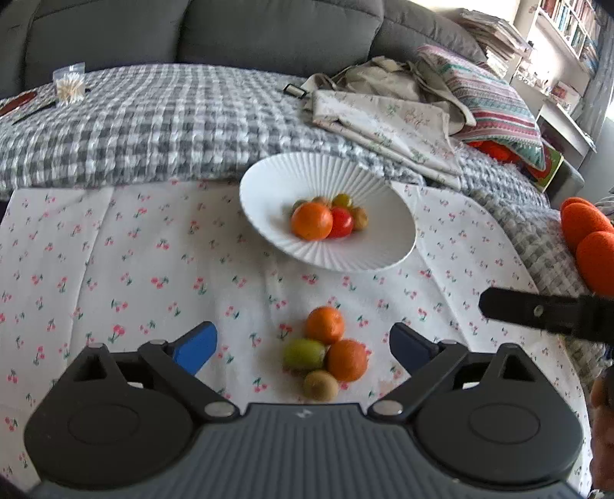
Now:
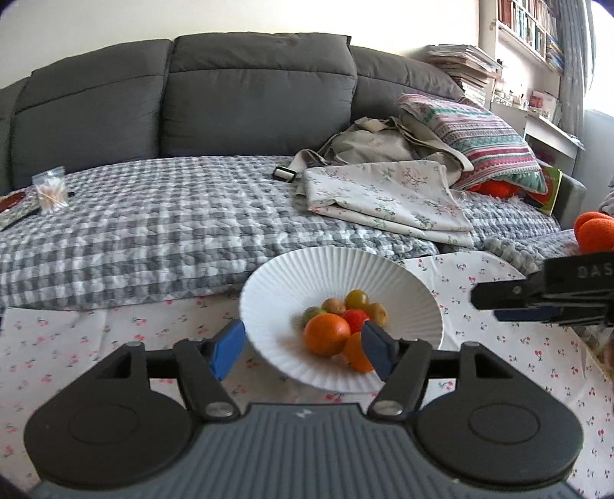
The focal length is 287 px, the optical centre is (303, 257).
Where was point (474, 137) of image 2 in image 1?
[483, 98]
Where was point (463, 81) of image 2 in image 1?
[489, 49]
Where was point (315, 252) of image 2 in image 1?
[312, 157]
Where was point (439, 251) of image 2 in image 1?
[427, 185]
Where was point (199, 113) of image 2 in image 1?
[222, 27]
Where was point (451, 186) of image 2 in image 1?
[451, 135]
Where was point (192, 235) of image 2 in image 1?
[204, 127]
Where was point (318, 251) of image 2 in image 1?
[315, 157]
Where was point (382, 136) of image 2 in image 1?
[395, 76]
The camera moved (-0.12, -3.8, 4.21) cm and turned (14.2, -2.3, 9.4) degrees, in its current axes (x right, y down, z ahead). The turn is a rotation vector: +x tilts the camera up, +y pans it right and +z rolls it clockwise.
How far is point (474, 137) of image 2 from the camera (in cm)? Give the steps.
Same point in image 1: (483, 98)
Lens distortion: too large to triangulate
Depth: about 56.8 cm
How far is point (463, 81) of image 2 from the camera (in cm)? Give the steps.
Same point in image 1: (489, 49)
Lens distortion: too large to triangulate
Depth: about 91.1 cm
